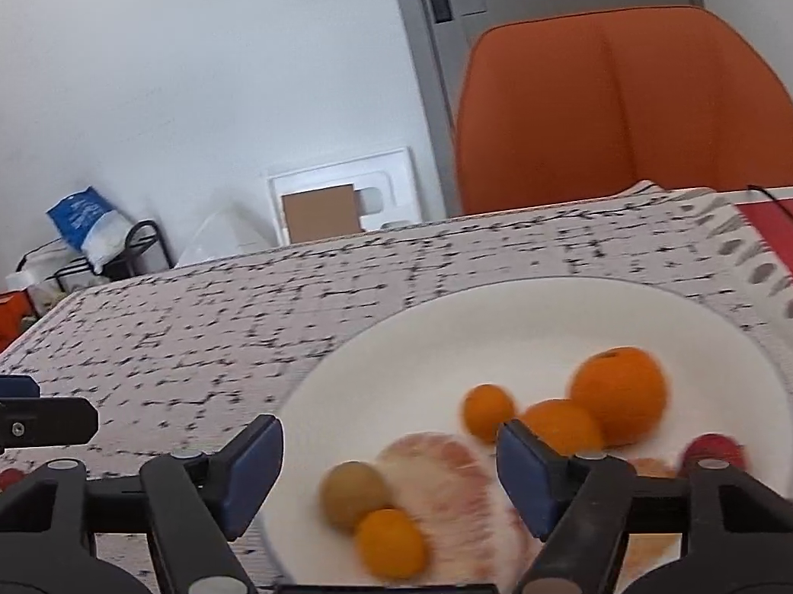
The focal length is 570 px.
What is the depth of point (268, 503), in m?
0.190
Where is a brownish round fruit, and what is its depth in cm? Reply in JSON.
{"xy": [353, 496], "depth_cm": 19.8}
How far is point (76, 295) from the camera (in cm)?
58.5
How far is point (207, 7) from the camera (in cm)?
155.5
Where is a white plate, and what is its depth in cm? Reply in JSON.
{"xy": [523, 315], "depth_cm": 28.0}
